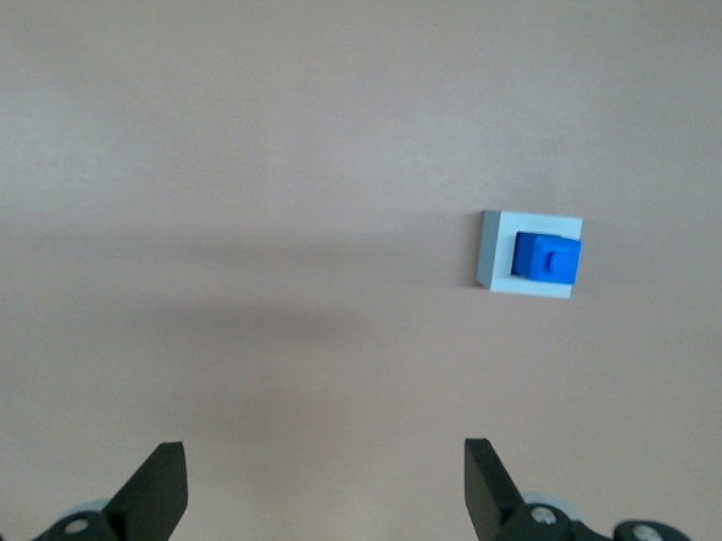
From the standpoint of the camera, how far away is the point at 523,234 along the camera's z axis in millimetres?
510

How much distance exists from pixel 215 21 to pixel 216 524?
26.88 inches

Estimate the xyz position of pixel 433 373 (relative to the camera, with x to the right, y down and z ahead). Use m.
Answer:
(0.097, 0.139, 0.629)

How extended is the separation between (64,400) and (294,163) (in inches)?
18.30

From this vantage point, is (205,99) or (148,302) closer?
(205,99)

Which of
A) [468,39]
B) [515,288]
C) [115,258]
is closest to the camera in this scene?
[515,288]

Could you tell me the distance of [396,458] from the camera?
2.130 ft

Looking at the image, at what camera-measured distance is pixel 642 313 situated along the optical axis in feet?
1.996

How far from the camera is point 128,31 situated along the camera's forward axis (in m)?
0.575

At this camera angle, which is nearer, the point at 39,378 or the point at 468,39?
the point at 468,39

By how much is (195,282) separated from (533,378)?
46.8 centimetres

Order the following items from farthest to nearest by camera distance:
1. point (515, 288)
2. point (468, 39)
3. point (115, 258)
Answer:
point (115, 258) → point (468, 39) → point (515, 288)

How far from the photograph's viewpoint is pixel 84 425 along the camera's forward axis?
65.7 cm

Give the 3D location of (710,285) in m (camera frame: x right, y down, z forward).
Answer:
(0.449, 0.020, 0.600)

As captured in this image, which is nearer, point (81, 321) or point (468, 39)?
point (468, 39)

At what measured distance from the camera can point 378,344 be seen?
0.626m

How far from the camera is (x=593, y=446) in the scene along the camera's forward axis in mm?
638

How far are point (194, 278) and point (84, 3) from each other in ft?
1.186

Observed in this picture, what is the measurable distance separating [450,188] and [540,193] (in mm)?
113

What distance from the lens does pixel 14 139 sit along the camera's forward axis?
59.9cm

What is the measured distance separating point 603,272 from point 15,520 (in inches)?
35.65

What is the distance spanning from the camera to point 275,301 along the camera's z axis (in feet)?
2.038

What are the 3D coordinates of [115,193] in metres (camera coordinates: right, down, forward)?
(-0.319, -0.100, 0.606)
